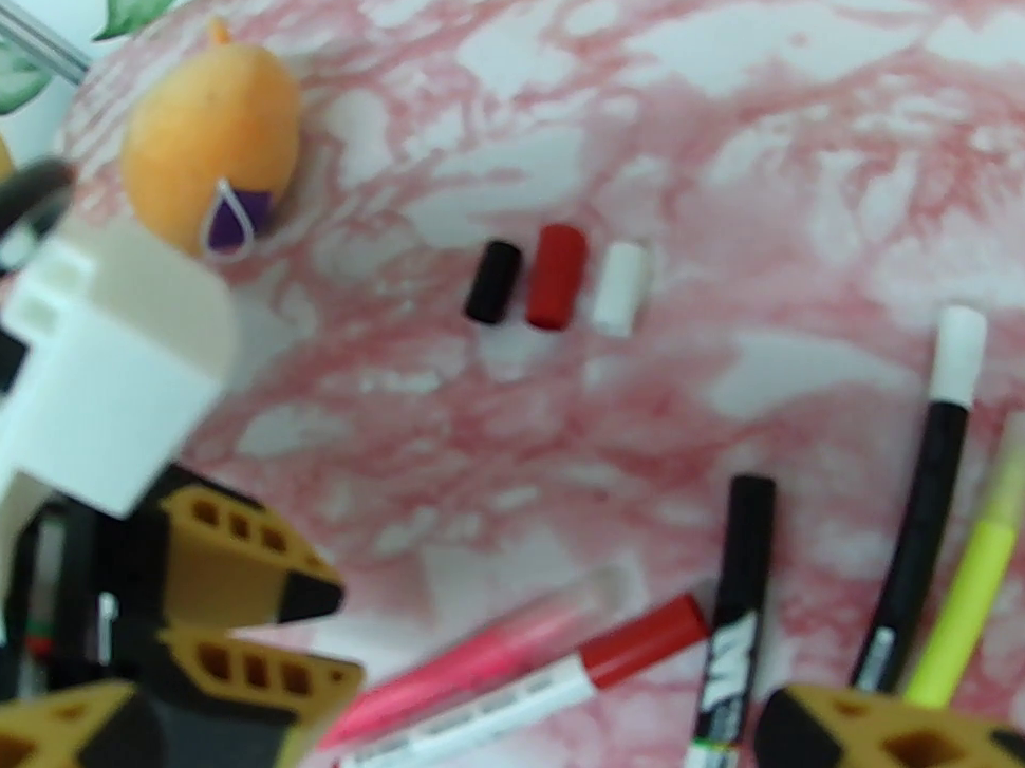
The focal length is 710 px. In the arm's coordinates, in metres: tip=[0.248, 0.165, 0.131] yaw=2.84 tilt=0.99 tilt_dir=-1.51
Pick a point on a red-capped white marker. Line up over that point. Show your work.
Red-capped white marker: at (620, 653)
Where the gripper would land: (676, 708)
Gap right in the image ≈ -0.013 m
Gap up in the image ≈ 0.019 m
Image right, in the arm's axes = (cos(yaw), sin(yaw)) = (cos(2.84), sin(2.84)) = (-0.955, 0.297)
Image up, in the arm's axes = (-sin(yaw), cos(yaw)) = (-0.297, -0.955)
Move = gap right * image right + gap up * image up = -0.013 * (-0.955, 0.297) + 0.019 * (-0.297, -0.955) = (0.007, -0.022) m
New position = tip + move = (0.248, 0.165) + (0.007, -0.022) = (0.255, 0.143) m
Distance to move = sqrt(0.007^2 + (-0.022)^2) = 0.023 m
Lined up before moving (within 0.02 m)? 0.023 >= 0.02, so no
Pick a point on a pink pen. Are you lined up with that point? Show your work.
Pink pen: at (555, 623)
Where the gripper would land: (676, 708)
Gap right in the image ≈ -0.036 m
Gap up in the image ≈ 0.031 m
Image right, in the arm's axes = (cos(yaw), sin(yaw)) = (cos(2.84), sin(2.84)) = (-0.955, 0.297)
Image up, in the arm's axes = (-sin(yaw), cos(yaw)) = (-0.297, -0.955)
Move = gap right * image right + gap up * image up = -0.036 * (-0.955, 0.297) + 0.031 * (-0.297, -0.955) = (0.025, -0.040) m
New position = tip + move = (0.248, 0.165) + (0.025, -0.040) = (0.273, 0.125) m
Distance to move = sqrt(0.025^2 + (-0.040)^2) = 0.047 m
Lined up (within 0.02 m)? 0.047 >= 0.02, so no
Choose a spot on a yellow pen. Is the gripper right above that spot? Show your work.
Yellow pen: at (968, 604)
Where the gripper would land: (676, 708)
Gap right in the image ≈ 0.093 m
Gap up in the image ≈ 0.015 m
Image right, in the arm's axes = (cos(yaw), sin(yaw)) = (cos(2.84), sin(2.84)) = (-0.955, 0.297)
Image up, in the arm's axes = (-sin(yaw), cos(yaw)) = (-0.297, -0.955)
Move = gap right * image right + gap up * image up = 0.093 * (-0.955, 0.297) + 0.015 * (-0.297, -0.955) = (-0.093, 0.013) m
New position = tip + move = (0.248, 0.165) + (-0.093, 0.013) = (0.155, 0.178) m
Distance to move = sqrt((-0.093)^2 + 0.013^2) = 0.094 m
Lined up (within 0.02 m)? 0.094 >= 0.02, so no
